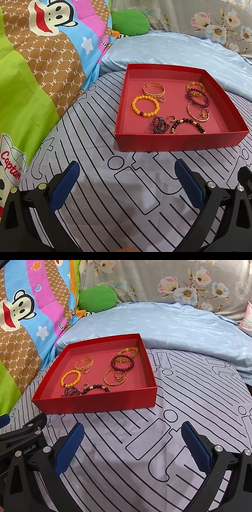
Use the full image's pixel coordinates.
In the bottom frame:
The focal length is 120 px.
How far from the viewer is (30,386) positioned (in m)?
0.296

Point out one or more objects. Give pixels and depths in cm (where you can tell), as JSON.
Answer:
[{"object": "pale blue pillow", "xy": [180, 326], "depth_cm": 42.7}, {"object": "thin gold bangle", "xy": [115, 377]}, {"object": "green cushion", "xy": [98, 298], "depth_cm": 76.3}, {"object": "shallow red box", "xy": [97, 402], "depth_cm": 19.0}, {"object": "dark red bead bracelet", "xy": [122, 362]}, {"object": "gold cuff", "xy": [84, 363], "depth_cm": 33.6}]

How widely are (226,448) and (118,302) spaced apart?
3.991 feet

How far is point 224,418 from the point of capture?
16.3 cm

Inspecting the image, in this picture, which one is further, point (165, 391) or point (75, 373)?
point (75, 373)

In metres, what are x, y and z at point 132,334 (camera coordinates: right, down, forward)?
(0.018, -0.157, 0.343)

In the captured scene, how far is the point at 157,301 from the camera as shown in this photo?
33.69 inches

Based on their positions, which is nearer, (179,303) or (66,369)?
(66,369)

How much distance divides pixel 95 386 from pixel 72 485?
19.9 centimetres

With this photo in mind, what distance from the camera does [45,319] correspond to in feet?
1.194

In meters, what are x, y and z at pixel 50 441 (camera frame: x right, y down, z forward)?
(-0.142, 0.101, 0.172)

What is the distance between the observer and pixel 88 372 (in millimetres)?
301

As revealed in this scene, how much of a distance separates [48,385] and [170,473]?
304 millimetres

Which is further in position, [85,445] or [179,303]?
[179,303]

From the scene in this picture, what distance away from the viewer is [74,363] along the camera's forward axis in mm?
346

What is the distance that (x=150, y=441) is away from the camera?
0.164 m

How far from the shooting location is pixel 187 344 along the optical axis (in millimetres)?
323

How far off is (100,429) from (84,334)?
37.8 cm
